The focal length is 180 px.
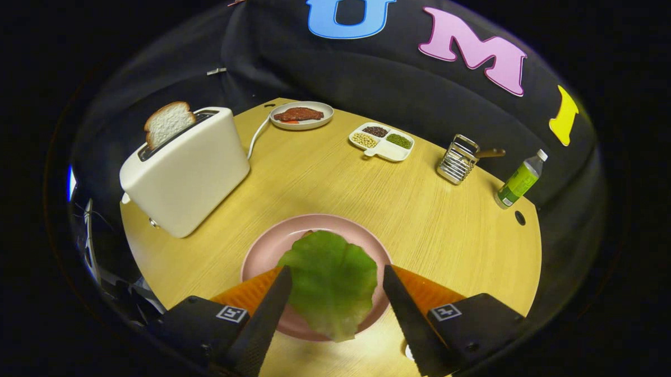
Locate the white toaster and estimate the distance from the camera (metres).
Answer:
(187,172), 0.209 metres

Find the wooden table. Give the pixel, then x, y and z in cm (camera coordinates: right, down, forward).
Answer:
(424, 214), at (16.6, 5.5, 31.1)

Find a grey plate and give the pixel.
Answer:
(301, 125)

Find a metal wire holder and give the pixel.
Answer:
(458, 160)

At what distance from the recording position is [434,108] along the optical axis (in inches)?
18.31

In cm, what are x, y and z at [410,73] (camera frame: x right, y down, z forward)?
(22.1, -40.7, 41.6)

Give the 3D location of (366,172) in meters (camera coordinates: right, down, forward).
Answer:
(0.064, -0.038, 0.380)

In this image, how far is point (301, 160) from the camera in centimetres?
40.3

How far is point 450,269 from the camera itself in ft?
0.762

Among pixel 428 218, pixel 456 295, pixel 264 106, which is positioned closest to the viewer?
pixel 456 295

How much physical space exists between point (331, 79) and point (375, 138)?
35.0 cm

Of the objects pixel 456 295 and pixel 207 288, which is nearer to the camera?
pixel 456 295

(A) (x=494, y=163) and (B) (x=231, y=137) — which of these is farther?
(A) (x=494, y=163)

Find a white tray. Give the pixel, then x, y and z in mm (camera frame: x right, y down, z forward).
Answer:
(388, 152), at (126, -101, 417)

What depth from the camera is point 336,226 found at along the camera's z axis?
0.262m

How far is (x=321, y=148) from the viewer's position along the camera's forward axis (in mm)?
441

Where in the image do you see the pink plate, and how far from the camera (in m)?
(267, 247), 0.233 m

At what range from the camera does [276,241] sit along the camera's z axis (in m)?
0.243

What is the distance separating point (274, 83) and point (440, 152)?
2.479 ft

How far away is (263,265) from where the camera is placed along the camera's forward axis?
0.218 m

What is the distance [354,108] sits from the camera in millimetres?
613

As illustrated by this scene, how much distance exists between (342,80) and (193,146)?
55.0 centimetres

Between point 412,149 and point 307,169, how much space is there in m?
0.292
